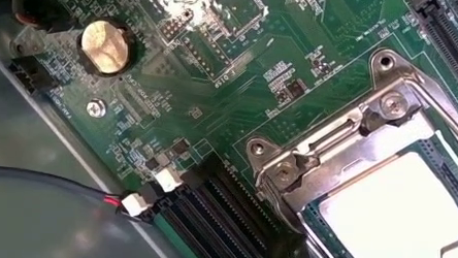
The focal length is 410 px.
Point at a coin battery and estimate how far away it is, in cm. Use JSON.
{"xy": [105, 45], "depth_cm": 15.4}
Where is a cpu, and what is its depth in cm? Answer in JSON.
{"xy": [394, 210], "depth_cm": 14.6}
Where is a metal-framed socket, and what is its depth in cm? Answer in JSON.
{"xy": [337, 146], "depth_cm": 14.4}
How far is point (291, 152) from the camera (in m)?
0.151
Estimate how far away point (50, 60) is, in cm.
16.9
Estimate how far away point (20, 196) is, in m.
0.143
